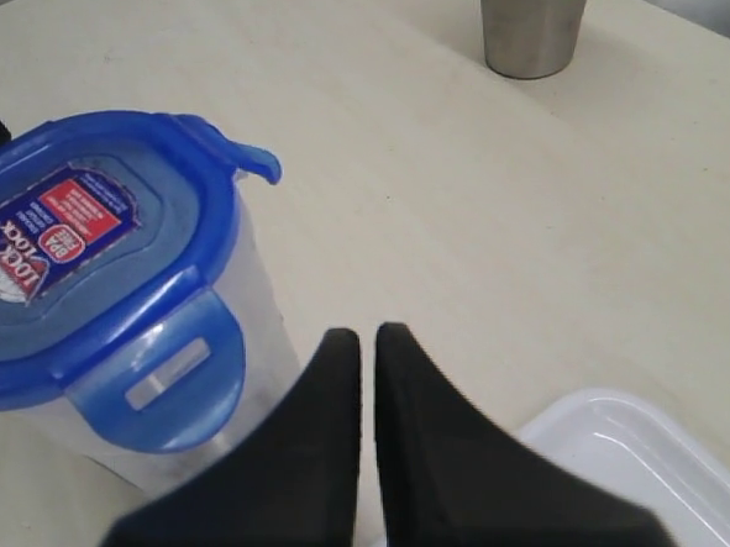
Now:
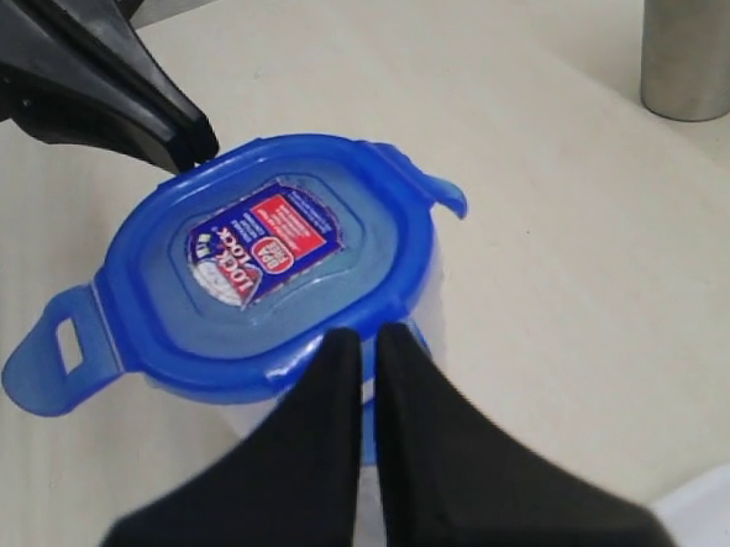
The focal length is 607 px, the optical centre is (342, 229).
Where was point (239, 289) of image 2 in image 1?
[23, 284]
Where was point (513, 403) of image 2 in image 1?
hidden
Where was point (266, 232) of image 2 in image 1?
[54, 220]
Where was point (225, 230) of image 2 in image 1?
[9, 223]
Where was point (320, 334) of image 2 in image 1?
[111, 318]
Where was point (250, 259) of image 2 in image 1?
[36, 251]
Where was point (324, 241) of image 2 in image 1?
[118, 221]
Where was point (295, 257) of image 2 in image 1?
[87, 242]
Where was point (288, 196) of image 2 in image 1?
[80, 180]
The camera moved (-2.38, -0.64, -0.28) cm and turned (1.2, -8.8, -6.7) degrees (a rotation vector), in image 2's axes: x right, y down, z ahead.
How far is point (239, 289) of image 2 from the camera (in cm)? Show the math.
Same point in image 1: (23, 284)
Lens distortion: small
Without the rotation = (23, 284) rotated by (-1.2, 8.8, 6.7) degrees = (129, 263)
Parallax in x = 129 - 239 = -110 px
Pixels from centre = 129 - 342 = -213 px
Depth = (focal length · move right - pixels from centre · move ahead) / parallax = (607 · (-2.38) - (-213) · (-0.28)) / (-110) = (-1444.66 - 59.64) / (-110) = -1504.3 / (-110) = 13.7 cm
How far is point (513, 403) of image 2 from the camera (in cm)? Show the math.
Same point in image 1: hidden, so can't triangulate
Estimated depth ≈ 30.3 cm
